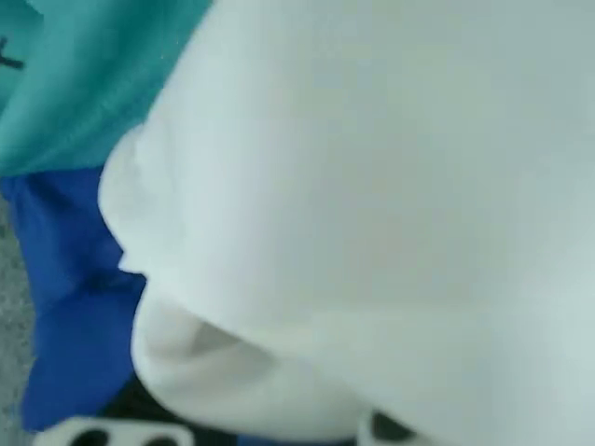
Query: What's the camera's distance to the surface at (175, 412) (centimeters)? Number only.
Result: 11.1
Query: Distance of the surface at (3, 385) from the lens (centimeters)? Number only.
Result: 14.9
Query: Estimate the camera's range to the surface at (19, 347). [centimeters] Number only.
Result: 15.0
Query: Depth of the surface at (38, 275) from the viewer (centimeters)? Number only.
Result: 19.2
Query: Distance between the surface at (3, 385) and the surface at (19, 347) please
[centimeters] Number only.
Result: 1.5
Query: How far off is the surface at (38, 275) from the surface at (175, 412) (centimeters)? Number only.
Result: 12.1
